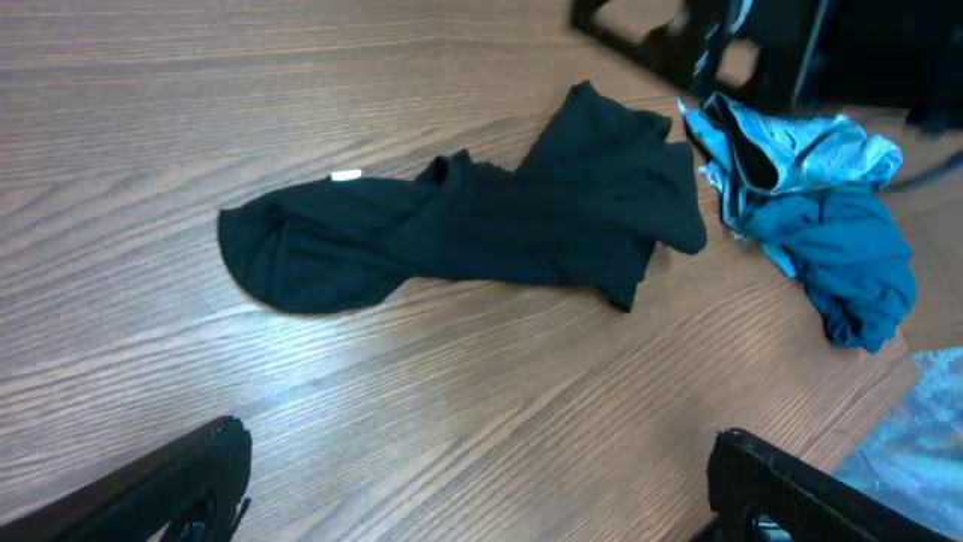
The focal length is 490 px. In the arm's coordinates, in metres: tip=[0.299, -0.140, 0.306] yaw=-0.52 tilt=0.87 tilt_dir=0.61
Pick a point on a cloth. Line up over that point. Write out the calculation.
Cloth: pixel (560, 223)
Going straight down, the gripper lands at: (291, 428)
Error right in the image ≈ 0.225 m
Error up in the image ≈ 0.196 m
Image right, in the arm's axes = (cos(yaw), sin(yaw)) = (cos(-0.52), sin(-0.52)) = (0.868, -0.497)
Image up, in the arm's axes = (-sin(yaw), cos(yaw)) = (0.497, 0.868)
Move = error right × image right + error up × image up = 0.225 × (0.868, -0.497) + 0.196 × (0.497, 0.868) = (0.293, 0.058) m
Goal = tip + move = (0.299, -0.140) + (0.293, 0.058) = (0.592, -0.082) m
Length of the move = √(0.293² + 0.058²) = 0.299 m
Lined up before the move (within 0.02 m)? 0.299 ≥ 0.02, so no
